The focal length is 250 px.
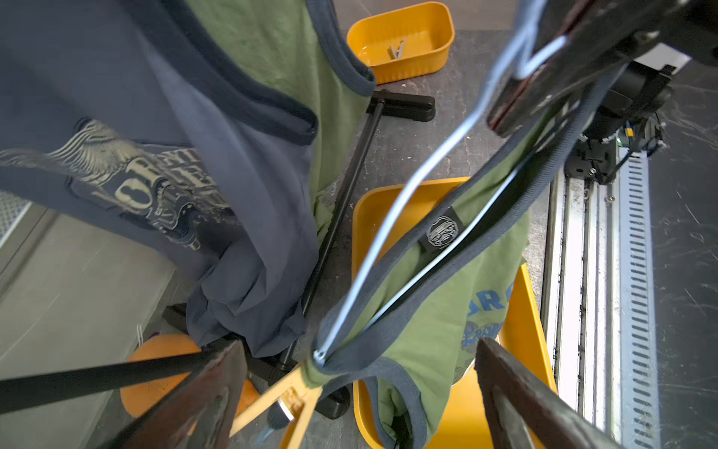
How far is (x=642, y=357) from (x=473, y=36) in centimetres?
67.0

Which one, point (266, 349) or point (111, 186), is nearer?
point (111, 186)

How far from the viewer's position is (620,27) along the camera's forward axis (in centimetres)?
8.7

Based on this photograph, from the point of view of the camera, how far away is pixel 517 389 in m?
0.071

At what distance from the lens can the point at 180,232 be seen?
345mm

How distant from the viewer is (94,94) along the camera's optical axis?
0.593 ft

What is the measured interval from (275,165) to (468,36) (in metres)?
0.645

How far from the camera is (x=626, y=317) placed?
361mm

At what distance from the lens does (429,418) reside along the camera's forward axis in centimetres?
23.5

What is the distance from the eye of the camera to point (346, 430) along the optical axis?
38.3 centimetres

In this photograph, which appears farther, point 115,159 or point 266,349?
point 266,349

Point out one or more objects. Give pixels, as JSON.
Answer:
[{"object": "light-blue hanger", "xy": [404, 201]}, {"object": "orange-tan clothespin", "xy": [287, 396]}]

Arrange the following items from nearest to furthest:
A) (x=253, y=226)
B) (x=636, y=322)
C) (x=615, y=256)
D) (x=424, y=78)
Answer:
(x=253, y=226) → (x=636, y=322) → (x=615, y=256) → (x=424, y=78)

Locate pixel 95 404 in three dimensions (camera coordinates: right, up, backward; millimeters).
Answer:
(-512, -347, -491)

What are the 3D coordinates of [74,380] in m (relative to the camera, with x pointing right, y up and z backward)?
(-0.256, -0.140, -0.227)

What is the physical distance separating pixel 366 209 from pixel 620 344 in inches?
16.12

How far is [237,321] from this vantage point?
0.408m

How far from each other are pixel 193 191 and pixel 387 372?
0.954 feet
